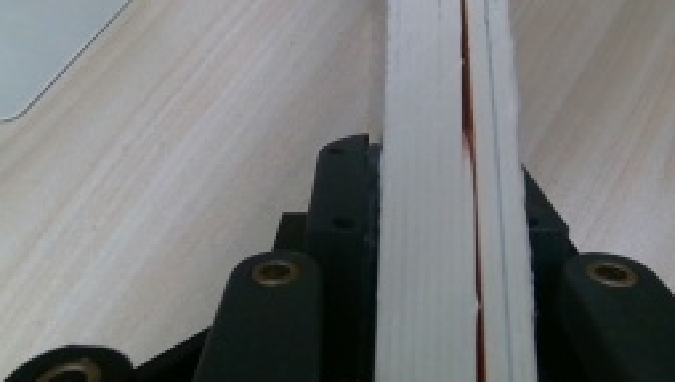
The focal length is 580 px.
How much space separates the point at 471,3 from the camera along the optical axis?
0.088 metres

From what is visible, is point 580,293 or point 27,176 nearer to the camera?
point 580,293

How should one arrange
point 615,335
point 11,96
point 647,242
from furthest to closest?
point 11,96, point 647,242, point 615,335

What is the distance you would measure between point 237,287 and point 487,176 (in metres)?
0.036

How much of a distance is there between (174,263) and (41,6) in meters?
0.113

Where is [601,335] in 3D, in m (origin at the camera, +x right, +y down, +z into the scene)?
(0.029, 0.016, 0.063)

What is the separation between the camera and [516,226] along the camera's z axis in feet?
0.244

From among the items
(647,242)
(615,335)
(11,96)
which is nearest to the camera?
(615,335)

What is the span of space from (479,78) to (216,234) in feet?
0.415

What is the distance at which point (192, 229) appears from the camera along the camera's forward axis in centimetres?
19.1

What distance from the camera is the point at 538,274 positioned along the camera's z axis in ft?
0.264

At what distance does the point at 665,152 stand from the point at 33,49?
22.8cm

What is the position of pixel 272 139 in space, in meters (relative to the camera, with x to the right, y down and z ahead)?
(-0.022, -0.018, 0.199)

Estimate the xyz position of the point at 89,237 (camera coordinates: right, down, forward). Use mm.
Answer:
(-80, 15, 192)

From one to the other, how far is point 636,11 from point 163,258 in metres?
0.192

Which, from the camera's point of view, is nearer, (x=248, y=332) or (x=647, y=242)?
(x=248, y=332)

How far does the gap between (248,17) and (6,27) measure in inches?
3.51

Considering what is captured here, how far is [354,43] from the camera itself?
0.208 m

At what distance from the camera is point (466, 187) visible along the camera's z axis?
77 mm

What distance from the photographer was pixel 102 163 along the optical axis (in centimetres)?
19.8

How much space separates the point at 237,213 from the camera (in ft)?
0.631

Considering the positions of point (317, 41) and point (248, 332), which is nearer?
point (248, 332)

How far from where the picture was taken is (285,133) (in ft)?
0.654
